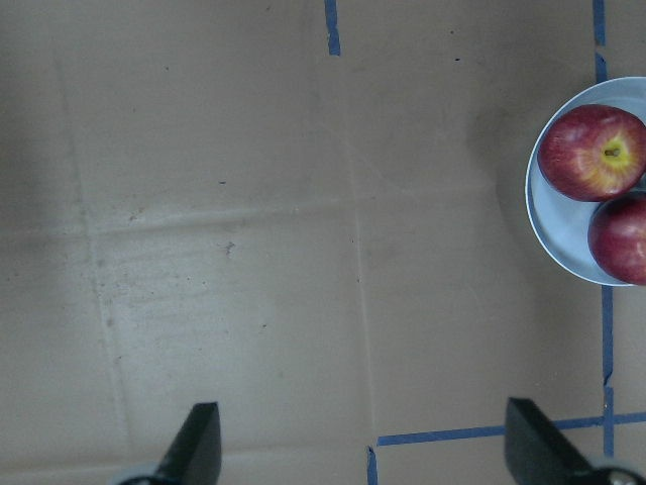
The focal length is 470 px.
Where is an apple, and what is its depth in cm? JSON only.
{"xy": [593, 149], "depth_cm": 35.8}
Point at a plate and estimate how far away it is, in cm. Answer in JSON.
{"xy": [559, 219], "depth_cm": 43.0}
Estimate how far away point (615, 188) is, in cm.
36.1
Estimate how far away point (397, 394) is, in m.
0.462
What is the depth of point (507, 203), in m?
0.435
